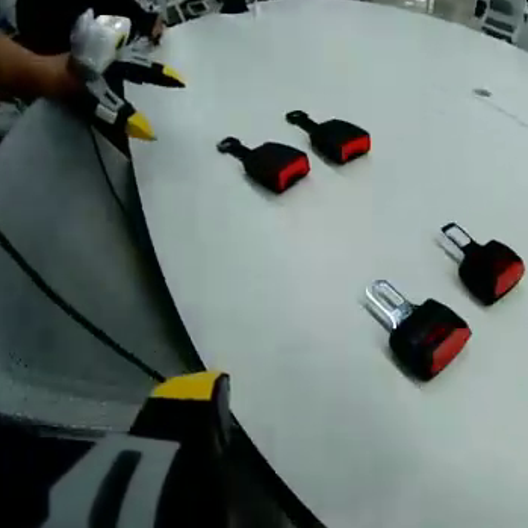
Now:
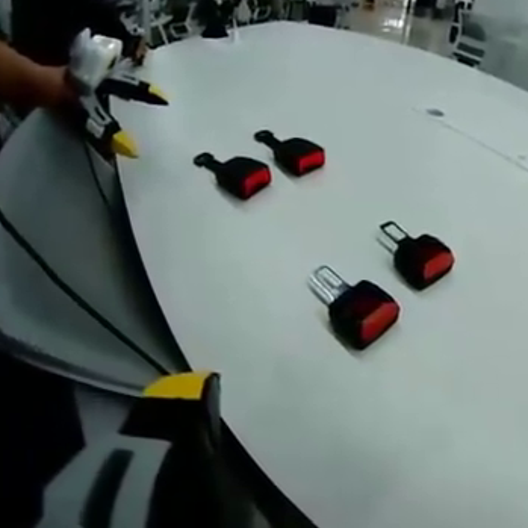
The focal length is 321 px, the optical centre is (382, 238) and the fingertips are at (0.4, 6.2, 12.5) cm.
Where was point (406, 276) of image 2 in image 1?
[472, 288]
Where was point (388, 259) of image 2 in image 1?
[450, 267]
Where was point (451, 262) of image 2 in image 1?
[522, 273]
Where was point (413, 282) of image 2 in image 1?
[481, 296]
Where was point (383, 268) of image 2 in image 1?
[445, 278]
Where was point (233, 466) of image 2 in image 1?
[262, 482]
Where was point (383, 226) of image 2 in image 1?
[445, 228]
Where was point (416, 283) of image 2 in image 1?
[485, 298]
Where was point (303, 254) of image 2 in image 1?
[354, 262]
